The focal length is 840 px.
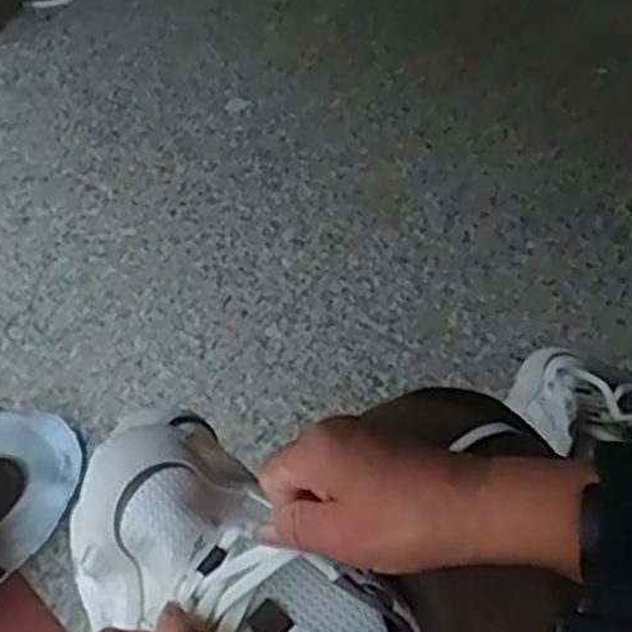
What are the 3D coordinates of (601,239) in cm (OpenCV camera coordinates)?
(35.6, -9.9, 105.8)

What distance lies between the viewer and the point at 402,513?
37.5 centimetres

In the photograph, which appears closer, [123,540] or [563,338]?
[123,540]

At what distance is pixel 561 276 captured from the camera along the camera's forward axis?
1.04m

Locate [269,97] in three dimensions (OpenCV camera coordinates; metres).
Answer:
(-0.072, -0.339, 1.260)

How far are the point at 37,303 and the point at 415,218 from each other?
503 millimetres

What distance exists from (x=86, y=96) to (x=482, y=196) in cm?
64.1

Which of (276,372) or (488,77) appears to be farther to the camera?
(488,77)

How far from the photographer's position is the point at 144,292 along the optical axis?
1.06 meters

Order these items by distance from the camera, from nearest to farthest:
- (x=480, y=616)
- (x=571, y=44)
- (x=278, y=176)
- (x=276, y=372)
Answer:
(x=480, y=616), (x=276, y=372), (x=278, y=176), (x=571, y=44)

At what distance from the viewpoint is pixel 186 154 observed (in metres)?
1.20

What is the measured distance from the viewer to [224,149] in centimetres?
119.8

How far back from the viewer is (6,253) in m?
1.12

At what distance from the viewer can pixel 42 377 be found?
39.41 inches

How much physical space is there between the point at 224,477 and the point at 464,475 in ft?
0.50

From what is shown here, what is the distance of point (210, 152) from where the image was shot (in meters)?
1.20

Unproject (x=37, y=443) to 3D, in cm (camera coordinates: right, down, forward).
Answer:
(-30.3, 13.4, 92.9)

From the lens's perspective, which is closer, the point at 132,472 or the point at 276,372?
the point at 132,472

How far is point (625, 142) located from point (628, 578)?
913mm

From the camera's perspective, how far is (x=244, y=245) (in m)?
1.10

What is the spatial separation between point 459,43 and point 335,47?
20.3 cm

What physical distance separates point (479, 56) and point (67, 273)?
2.374ft

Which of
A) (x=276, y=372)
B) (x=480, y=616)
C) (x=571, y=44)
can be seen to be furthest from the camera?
(x=571, y=44)
